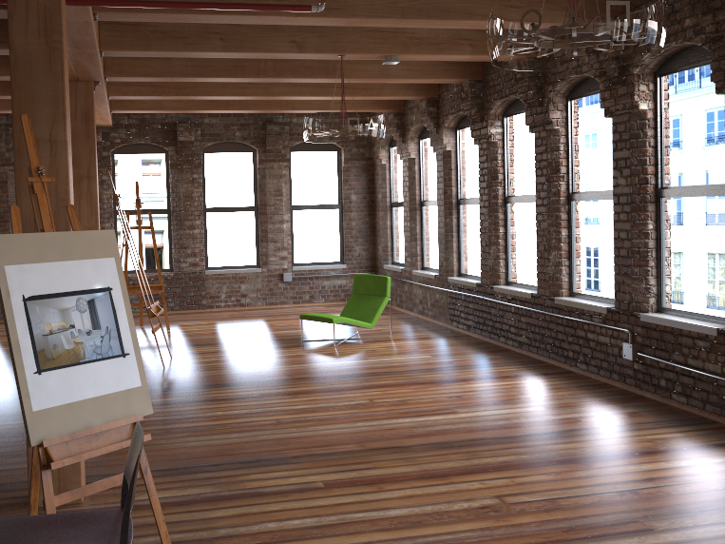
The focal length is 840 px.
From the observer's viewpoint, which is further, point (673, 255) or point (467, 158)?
point (467, 158)

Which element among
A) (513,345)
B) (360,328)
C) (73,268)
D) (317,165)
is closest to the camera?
(73,268)

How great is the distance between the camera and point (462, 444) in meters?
5.85

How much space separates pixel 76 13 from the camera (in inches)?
231

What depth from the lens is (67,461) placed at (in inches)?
145

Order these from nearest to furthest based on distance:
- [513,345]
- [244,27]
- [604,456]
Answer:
[604,456]
[244,27]
[513,345]

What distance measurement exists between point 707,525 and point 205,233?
35.7ft

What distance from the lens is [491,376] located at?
8183mm

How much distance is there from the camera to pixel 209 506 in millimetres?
4708

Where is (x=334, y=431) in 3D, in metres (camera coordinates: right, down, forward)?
(-0.21, 1.18, 6.26)

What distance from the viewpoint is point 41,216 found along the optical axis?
395 cm

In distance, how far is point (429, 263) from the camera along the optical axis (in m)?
12.6

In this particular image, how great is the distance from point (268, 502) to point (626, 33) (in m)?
3.06

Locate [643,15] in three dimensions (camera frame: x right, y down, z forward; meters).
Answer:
(1.20, -1.09, 3.62)

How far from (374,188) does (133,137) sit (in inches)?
164

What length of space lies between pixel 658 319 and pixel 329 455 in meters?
3.07

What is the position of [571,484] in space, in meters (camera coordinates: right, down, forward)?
(1.21, 1.23, 4.99)

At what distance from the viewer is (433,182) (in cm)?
1236

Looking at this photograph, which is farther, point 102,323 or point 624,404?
point 624,404

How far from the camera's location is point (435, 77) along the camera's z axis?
9807mm

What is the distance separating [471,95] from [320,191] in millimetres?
5157

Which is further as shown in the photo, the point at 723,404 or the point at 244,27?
the point at 244,27

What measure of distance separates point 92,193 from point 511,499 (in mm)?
5919
